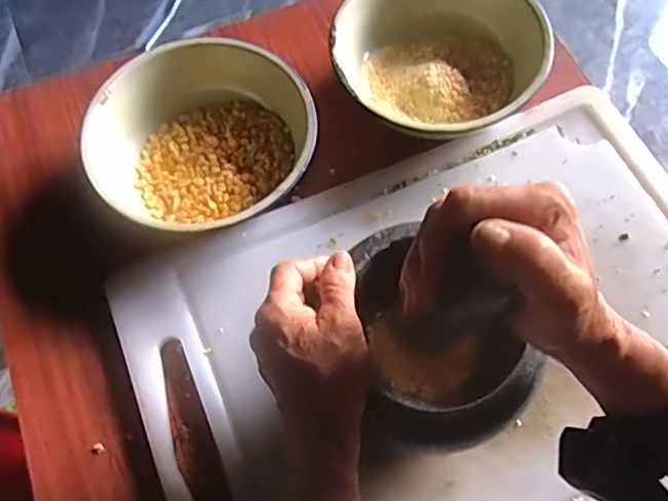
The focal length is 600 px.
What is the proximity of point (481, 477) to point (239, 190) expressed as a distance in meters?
0.30

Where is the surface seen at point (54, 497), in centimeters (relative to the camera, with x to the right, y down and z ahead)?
(-19.9, 17.6, 42.4)

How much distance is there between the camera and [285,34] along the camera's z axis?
621 mm

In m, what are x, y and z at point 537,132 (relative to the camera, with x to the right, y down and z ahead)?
(0.186, -0.107, 0.552)

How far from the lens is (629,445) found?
311 mm

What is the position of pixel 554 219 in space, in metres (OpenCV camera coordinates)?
(0.099, -0.014, 0.268)

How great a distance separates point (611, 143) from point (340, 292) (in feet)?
1.09

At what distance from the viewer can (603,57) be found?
1.22 meters

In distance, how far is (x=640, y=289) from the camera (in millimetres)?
479

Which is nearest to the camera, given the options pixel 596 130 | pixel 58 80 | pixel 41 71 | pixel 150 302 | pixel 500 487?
pixel 500 487

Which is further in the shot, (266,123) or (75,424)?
(266,123)

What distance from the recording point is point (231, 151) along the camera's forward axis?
55.2 centimetres

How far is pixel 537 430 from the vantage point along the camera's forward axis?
0.44 m

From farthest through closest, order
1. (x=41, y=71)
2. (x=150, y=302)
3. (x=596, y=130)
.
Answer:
1. (x=41, y=71)
2. (x=596, y=130)
3. (x=150, y=302)

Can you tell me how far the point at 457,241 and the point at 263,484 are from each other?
0.849 ft

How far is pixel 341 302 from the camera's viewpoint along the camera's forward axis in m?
0.35

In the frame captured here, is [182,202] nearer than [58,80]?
Yes

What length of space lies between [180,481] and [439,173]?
1.080 feet

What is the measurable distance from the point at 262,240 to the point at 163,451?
0.18 meters

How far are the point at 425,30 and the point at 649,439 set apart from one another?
1.481 feet

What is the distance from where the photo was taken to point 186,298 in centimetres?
49.3

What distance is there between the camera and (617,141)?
54.5 cm

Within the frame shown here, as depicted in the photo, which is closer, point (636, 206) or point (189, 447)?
point (189, 447)
